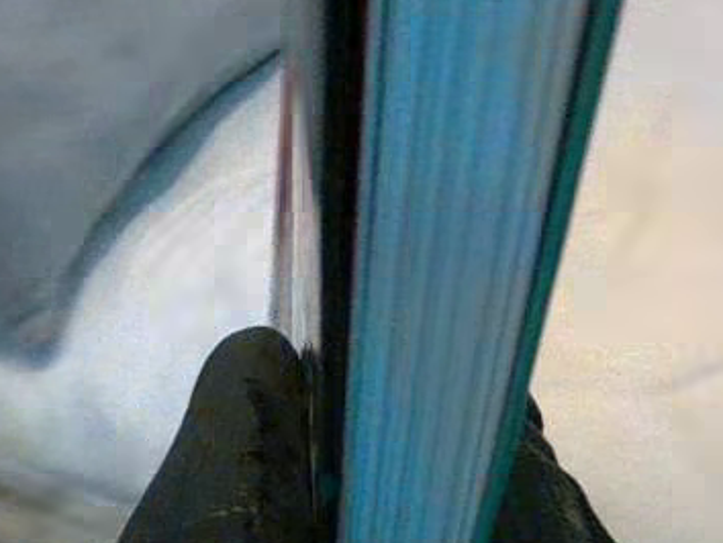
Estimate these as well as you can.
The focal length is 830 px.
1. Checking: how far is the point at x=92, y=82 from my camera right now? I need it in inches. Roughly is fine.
17 inches from the camera.
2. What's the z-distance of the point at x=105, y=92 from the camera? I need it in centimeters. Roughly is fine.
About 42 centimeters from the camera.
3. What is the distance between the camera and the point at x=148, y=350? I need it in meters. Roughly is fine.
Close to 0.44 meters.
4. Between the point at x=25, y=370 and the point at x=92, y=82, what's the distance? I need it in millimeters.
About 166 millimeters apart.
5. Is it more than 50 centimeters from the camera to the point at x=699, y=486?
No.
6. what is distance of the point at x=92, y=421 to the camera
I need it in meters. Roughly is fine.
About 0.44 meters.
